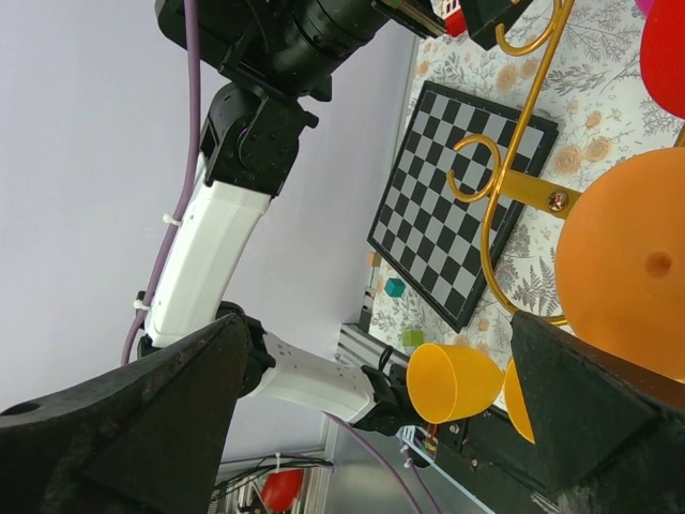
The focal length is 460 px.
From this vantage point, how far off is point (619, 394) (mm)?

76 mm

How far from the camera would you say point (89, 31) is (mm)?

725 mm

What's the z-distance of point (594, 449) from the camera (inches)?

3.3 in

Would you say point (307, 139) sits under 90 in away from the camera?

yep

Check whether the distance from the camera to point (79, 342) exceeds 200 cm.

nope

